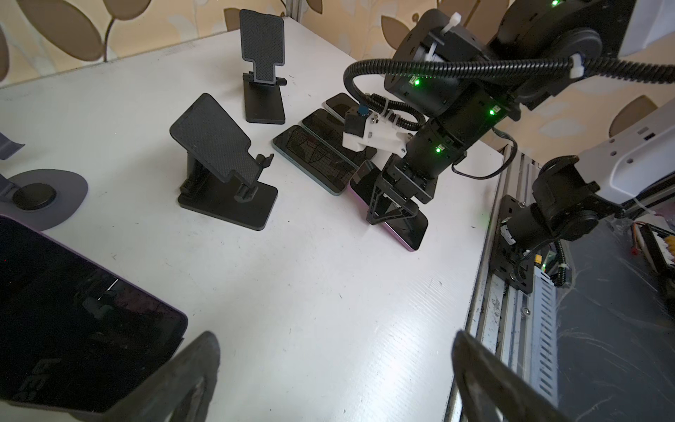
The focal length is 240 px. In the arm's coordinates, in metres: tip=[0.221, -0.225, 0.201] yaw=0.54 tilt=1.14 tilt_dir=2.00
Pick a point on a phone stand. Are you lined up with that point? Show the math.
Phone stand: pixel (237, 199)
Spot straight below the gripper: (290, 382)
Offset right in the picture ≈ -0.083 m
Offset up in the picture ≈ 0.158 m
Picture right, in the arm's axes = (cos(yaw), sin(yaw)) = (cos(0.54), sin(0.54)) = (0.858, 0.514)
Picture up, in the arm's axes = (-sin(yaw), cos(yaw)) = (-0.514, 0.858)
Move = offset right * picture right + offset up * picture up = -0.083 * (0.858, 0.514) + 0.158 * (-0.514, 0.858) = (-0.152, 0.093) m
Target = tip + move = (0.221, -0.225) + (-0.152, 0.093) = (0.069, -0.132) m
Distance to move = sqrt((-0.152)^2 + 0.093^2) = 0.178 m
Lined up (within 0.02 m)? 0.178 >= 0.02, so no
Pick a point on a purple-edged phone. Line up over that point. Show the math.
Purple-edged phone: pixel (90, 334)
Spot straight below the gripper: (290, 382)
Offset right in the picture ≈ -0.142 m
Offset up in the picture ≈ 0.018 m
Picture right, in the arm's axes = (cos(yaw), sin(yaw)) = (cos(0.54), sin(0.54)) = (0.858, 0.514)
Picture up, in the arm's axes = (-sin(yaw), cos(yaw)) = (-0.514, 0.858)
Move = offset right * picture right + offset up * picture up = -0.142 * (0.858, 0.514) + 0.018 * (-0.514, 0.858) = (-0.131, -0.058) m
Target = tip + move = (0.221, -0.225) + (-0.131, -0.058) = (0.090, -0.283) m
Distance to move = sqrt((-0.131)^2 + (-0.058)^2) = 0.143 m
Lined up already (within 0.02 m)? 0.143 >= 0.02, so no
